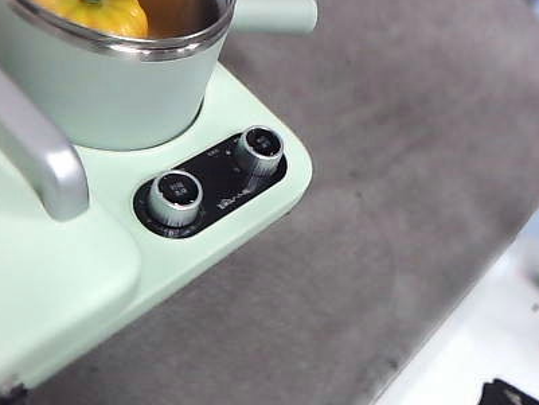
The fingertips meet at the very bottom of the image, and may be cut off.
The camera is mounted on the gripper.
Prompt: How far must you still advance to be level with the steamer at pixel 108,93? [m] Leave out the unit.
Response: 0.272

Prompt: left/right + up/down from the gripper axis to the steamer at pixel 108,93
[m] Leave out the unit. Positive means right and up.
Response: -0.091, 0.033

